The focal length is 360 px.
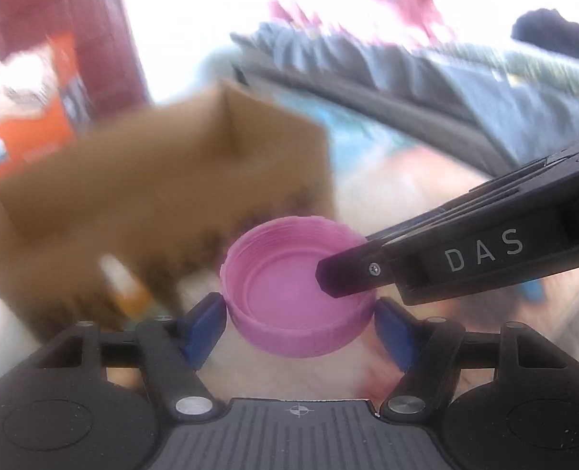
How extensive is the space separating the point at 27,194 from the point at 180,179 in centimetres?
18.5

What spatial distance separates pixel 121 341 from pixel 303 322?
7.3 centimetres

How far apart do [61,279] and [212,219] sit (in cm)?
9.9

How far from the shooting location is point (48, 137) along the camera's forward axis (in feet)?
3.359

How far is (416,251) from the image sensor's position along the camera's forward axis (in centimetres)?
9.7

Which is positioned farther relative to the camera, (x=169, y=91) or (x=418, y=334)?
(x=169, y=91)

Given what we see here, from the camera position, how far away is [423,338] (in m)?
0.096

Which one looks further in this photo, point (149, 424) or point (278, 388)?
point (278, 388)

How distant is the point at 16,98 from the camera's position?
0.927 metres

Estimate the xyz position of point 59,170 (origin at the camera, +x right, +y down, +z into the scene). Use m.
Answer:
(-0.248, -0.065, 0.323)

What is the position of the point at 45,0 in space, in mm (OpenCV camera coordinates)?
(-1299, -1193, 1230)

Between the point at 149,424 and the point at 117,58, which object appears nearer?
the point at 149,424

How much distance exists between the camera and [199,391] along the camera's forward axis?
67 millimetres

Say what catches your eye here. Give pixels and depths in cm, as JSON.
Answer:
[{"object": "lid", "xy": [285, 285], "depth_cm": 14.8}]

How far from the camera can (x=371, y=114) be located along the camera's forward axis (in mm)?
607

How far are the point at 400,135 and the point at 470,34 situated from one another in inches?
16.13

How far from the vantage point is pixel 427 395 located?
0.211 feet

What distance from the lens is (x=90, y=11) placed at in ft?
4.573
